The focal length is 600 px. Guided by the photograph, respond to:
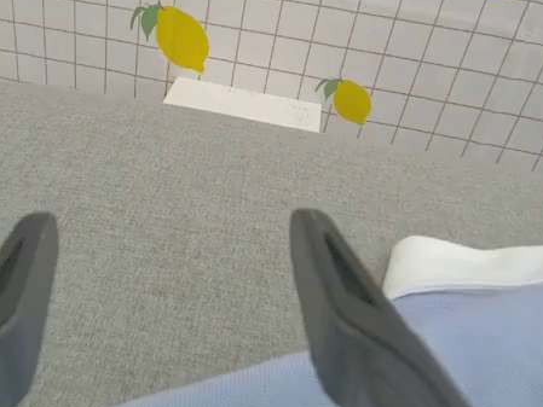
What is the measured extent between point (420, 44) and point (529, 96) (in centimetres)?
16.3

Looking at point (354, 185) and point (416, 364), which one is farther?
point (354, 185)

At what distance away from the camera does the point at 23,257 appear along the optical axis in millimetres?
91

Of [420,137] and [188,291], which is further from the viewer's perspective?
[420,137]

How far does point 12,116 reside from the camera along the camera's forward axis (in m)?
0.33

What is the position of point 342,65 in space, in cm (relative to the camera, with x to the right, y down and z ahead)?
(9.7, -19.5, 85.1)

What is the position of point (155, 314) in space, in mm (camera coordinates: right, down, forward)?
(-44, 42, 221)

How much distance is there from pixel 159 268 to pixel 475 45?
0.69 m

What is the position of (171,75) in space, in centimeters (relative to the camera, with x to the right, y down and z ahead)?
(-15.1, -19.7, 87.8)

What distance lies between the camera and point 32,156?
296mm

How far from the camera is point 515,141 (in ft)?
2.94

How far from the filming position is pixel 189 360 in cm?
20.8

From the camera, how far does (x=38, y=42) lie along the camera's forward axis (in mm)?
862

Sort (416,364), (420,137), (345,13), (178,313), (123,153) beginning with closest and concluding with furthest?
(416,364)
(178,313)
(123,153)
(345,13)
(420,137)

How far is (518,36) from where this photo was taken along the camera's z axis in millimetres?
811

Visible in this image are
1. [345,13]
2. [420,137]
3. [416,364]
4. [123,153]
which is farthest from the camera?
[420,137]

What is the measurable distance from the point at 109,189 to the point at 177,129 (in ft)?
0.26

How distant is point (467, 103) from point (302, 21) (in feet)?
0.83

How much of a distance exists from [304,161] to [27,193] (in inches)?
5.96

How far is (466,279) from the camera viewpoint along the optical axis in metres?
0.25

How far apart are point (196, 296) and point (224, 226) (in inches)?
1.87

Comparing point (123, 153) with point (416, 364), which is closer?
point (416, 364)

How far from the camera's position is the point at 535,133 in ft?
2.91
